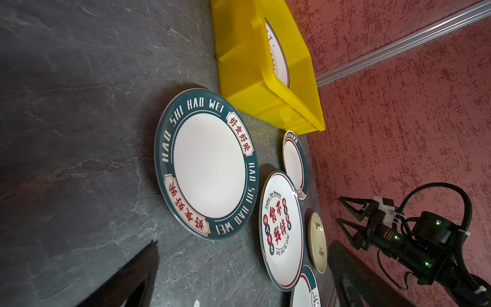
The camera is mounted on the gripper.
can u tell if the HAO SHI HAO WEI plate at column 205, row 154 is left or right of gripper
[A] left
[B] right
A

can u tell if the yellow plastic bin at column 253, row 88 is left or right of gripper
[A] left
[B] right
B

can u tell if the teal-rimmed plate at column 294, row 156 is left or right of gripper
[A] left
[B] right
B

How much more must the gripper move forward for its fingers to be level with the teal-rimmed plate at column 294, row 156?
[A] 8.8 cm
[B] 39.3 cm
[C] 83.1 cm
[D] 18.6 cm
B

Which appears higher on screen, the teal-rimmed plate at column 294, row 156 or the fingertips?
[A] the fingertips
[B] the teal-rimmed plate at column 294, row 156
B

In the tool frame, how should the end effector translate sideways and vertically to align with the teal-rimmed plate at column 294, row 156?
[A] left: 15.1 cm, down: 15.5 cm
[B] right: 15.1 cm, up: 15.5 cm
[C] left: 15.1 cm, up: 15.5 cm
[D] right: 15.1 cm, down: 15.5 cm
D

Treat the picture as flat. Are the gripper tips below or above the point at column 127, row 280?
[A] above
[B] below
A

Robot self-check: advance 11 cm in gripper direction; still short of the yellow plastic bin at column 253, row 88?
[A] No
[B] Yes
B

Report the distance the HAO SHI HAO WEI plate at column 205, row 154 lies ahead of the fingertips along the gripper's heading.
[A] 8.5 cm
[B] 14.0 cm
B

